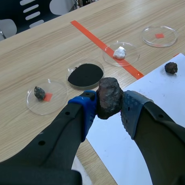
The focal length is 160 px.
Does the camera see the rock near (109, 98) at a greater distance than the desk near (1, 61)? No
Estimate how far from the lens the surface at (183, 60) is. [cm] 37.4 centimetres
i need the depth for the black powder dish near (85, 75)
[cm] 37.1 centimetres
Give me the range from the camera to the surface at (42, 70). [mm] 399 millimetres
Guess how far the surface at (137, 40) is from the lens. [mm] 436 millimetres
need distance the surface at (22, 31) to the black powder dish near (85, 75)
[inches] 36.5 inches
